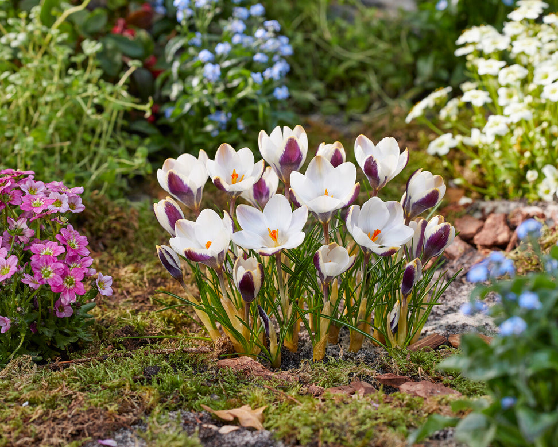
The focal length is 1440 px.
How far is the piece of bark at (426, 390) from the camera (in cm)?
99.5
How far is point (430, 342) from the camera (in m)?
1.079
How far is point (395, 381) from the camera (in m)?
1.014
